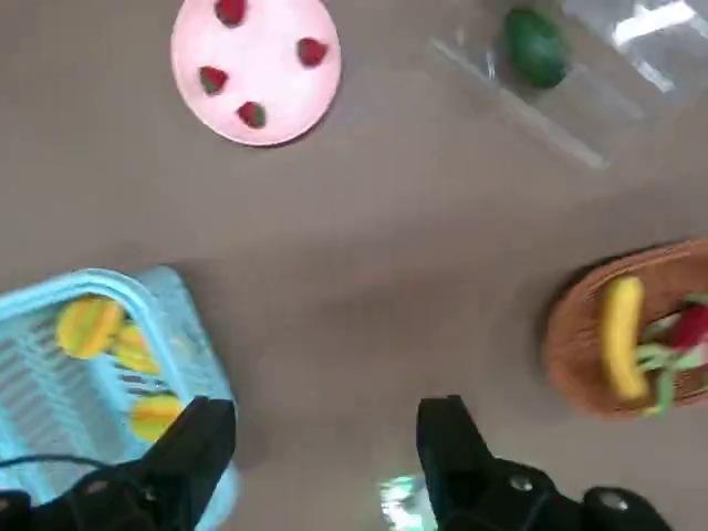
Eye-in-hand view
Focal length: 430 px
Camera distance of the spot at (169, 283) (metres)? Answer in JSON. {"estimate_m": 0.546}
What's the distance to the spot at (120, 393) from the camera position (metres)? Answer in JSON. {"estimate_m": 0.632}
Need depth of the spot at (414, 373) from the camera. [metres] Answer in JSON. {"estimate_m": 0.654}
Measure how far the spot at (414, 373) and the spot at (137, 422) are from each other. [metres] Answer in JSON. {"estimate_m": 0.402}
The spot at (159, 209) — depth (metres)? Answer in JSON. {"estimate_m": 0.570}
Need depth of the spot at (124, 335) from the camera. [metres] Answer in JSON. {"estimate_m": 0.552}
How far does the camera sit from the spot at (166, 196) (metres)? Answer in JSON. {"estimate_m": 0.567}
